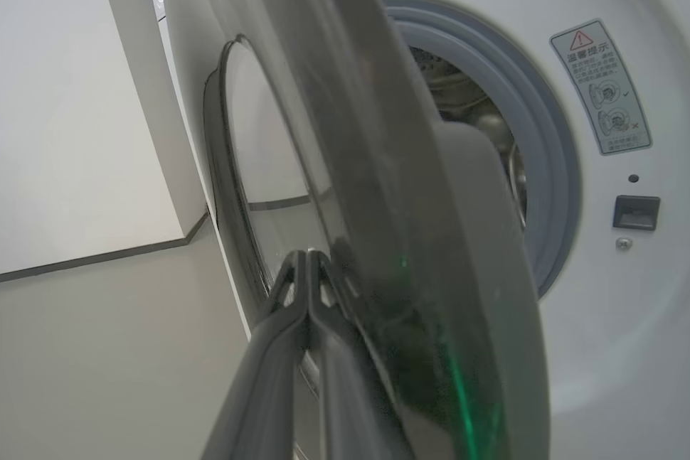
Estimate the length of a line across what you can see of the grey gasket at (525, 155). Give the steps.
Real size ≈ 17.4 cm
Opposite edges: (443, 3), (572, 242)
Apparent size = √((572 - 443)² + (242 - 3)²) = 272 px
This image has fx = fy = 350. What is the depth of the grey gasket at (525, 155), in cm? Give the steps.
Depth = focal length × real size / apparent size = 350 × 17.4 / 272 = 22.4 cm
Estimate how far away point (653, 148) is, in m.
0.178
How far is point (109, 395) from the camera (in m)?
0.769
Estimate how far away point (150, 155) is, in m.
1.493
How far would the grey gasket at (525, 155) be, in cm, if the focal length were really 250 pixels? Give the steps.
Depth = focal length × real size / apparent size = 250 × 17.4 / 272 = 16.0 cm
